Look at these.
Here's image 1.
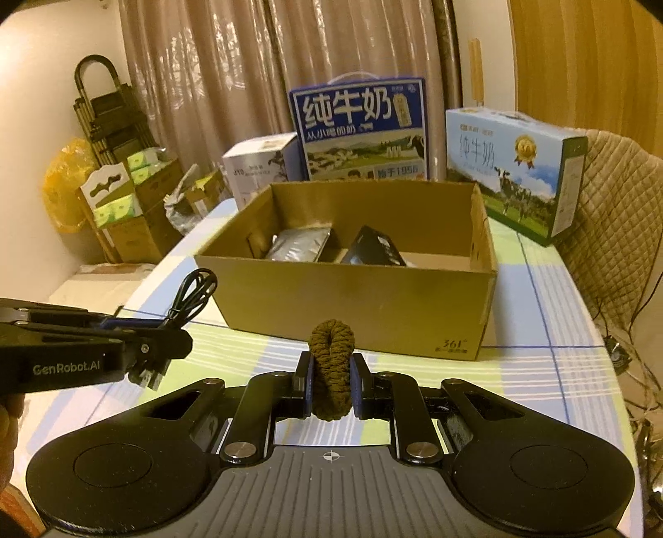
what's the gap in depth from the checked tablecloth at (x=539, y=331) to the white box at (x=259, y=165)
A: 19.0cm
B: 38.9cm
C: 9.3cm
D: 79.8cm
A
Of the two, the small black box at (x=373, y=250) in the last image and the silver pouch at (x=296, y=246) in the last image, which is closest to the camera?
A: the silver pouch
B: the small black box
B
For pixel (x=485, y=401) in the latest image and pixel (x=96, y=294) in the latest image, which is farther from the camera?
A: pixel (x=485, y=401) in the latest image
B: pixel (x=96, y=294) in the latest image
B
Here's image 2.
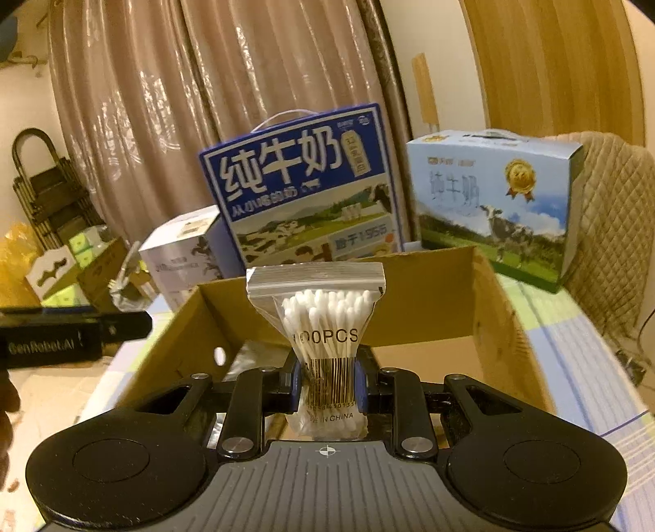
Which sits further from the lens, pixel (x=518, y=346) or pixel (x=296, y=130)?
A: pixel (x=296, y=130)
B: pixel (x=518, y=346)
A
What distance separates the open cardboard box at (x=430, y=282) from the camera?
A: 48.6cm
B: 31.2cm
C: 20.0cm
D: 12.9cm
B
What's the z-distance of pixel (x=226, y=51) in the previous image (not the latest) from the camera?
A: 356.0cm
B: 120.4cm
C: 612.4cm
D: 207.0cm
B
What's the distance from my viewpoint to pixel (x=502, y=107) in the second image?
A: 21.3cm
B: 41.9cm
B
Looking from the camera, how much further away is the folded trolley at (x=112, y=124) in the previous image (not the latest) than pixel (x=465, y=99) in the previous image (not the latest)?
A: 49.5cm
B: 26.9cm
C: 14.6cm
B
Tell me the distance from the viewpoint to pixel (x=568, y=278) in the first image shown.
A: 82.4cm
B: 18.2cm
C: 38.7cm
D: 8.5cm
C
